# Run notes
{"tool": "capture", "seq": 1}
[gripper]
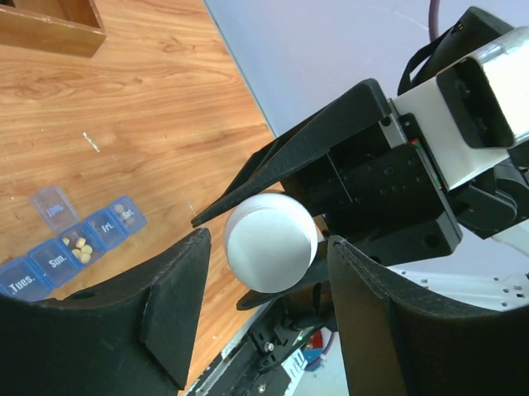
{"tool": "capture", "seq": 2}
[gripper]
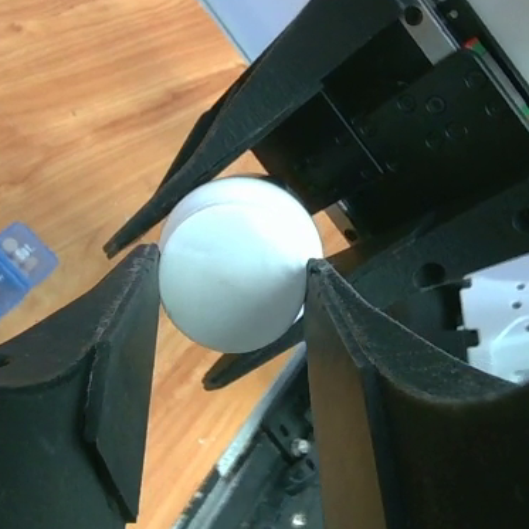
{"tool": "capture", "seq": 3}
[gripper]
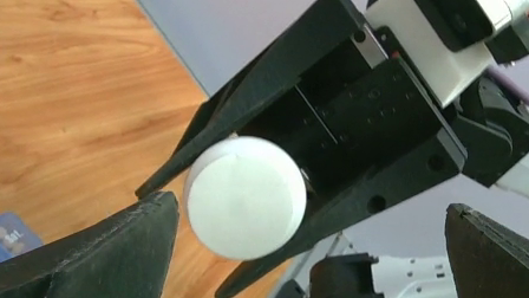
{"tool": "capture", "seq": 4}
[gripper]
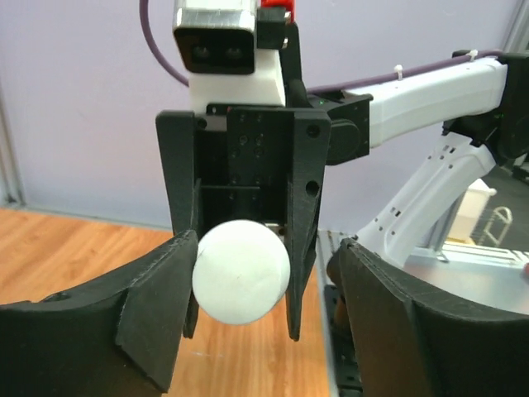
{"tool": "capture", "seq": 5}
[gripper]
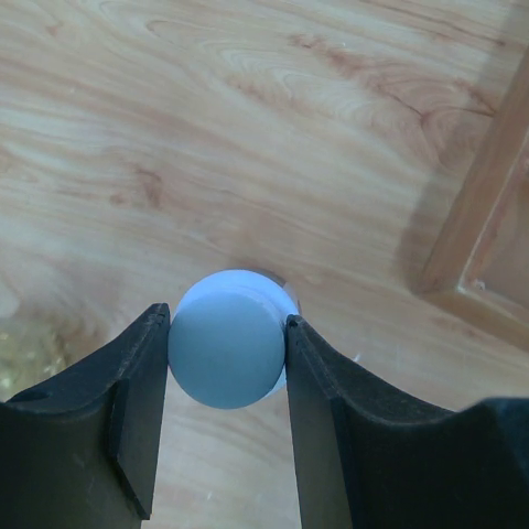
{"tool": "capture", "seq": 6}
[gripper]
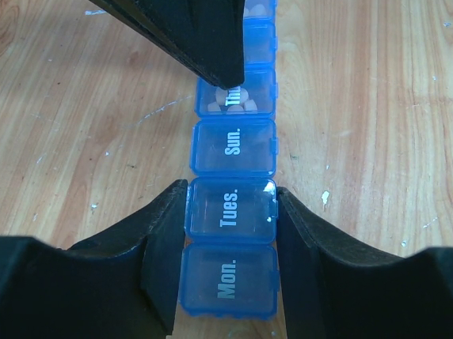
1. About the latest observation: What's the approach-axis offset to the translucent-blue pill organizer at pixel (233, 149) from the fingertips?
Approx. 0.9cm
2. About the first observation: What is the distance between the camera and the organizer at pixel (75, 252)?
Approx. 30.3cm
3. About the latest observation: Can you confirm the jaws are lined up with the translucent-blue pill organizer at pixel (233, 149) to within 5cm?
Yes
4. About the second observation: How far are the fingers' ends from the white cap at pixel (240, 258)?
Approx. 0.8cm
